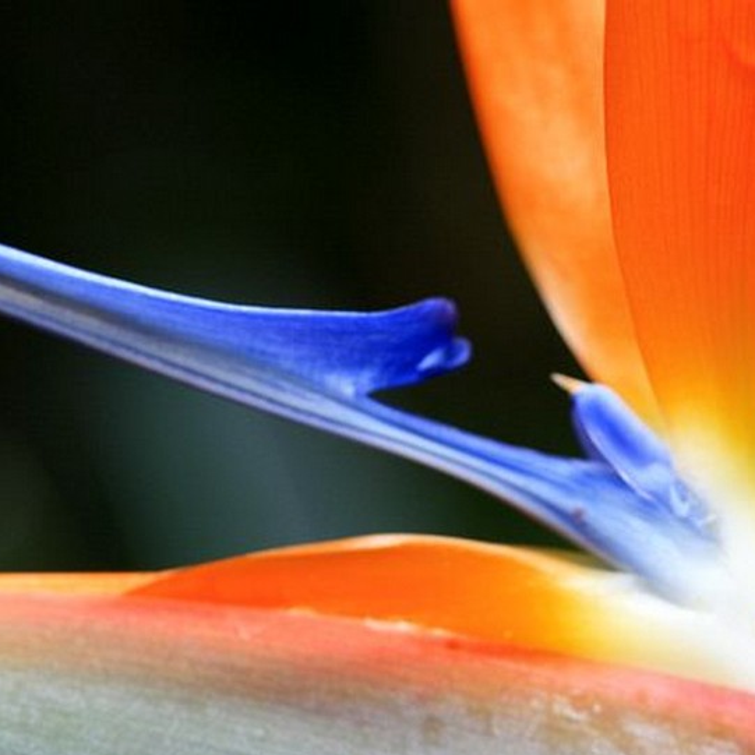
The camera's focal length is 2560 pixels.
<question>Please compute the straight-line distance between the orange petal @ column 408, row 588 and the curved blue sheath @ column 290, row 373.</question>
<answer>~0.8 inches</answer>
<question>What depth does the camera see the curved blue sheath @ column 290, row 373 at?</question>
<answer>~8.0 inches</answer>
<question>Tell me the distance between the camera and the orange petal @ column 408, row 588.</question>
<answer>~8.2 inches</answer>
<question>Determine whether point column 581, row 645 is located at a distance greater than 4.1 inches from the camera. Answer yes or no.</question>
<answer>yes</answer>
